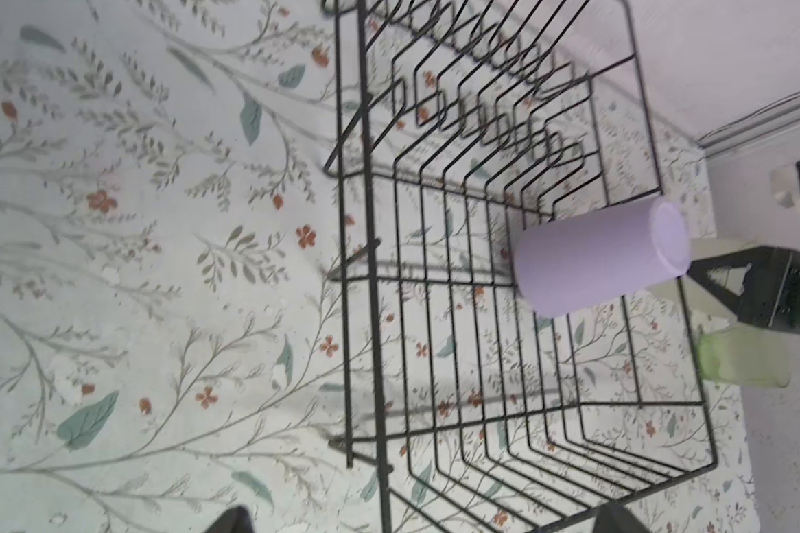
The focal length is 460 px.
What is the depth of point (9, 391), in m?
0.24
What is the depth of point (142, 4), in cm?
31.7
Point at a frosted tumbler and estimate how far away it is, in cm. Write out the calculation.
Pixel: (604, 254)
Endpoints: (515, 278), (688, 235)
Size in the image = √((688 - 515)² + (278 - 235)²) = 178 px
Physical size ≈ 14.6 cm
Distance from the camera = focal length × physical size / size in the image = 460 × 14.6 / 178 = 37.7 cm
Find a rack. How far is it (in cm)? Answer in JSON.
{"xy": [517, 420], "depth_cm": 43.6}
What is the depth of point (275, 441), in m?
0.31
